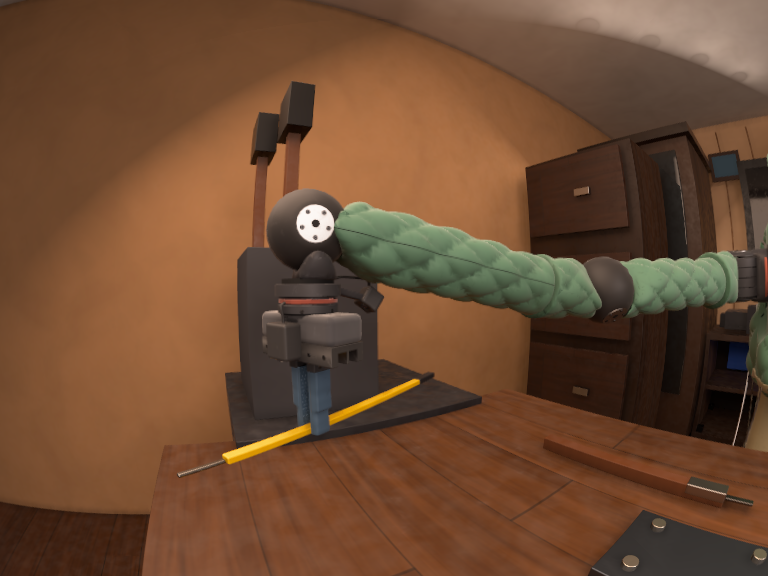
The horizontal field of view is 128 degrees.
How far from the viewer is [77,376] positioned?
39.22 inches

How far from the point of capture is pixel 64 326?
0.975 m

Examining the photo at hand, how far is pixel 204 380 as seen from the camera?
1274mm

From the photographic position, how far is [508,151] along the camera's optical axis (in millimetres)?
2109

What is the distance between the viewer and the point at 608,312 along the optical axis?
47.8cm

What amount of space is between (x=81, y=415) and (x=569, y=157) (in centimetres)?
280.3

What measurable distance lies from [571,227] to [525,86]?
1.367 metres

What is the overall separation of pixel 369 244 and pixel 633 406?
6.005ft

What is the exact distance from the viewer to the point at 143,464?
1.115m

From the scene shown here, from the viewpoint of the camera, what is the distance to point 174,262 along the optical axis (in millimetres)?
1218

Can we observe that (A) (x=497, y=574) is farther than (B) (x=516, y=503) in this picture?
No

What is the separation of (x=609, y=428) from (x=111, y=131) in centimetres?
198.3

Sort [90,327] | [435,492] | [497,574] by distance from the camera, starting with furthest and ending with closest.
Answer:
[90,327] > [435,492] > [497,574]

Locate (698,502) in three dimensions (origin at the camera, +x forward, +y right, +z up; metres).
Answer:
(0.270, 0.449, -0.306)

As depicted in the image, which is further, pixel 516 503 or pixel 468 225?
pixel 468 225

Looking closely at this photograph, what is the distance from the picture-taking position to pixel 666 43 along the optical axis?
1.306 metres

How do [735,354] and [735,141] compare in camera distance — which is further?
[735,141]

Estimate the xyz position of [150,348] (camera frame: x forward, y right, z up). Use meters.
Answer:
(1.167, -0.957, -0.248)

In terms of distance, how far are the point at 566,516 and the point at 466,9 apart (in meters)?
2.268

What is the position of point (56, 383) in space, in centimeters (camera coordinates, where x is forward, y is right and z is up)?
(94.1, -138.9, -40.5)

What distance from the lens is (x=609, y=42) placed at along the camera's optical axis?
1.516 m

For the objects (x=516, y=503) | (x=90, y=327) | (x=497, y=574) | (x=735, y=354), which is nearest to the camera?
(x=497, y=574)

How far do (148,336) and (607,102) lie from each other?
3.650 m
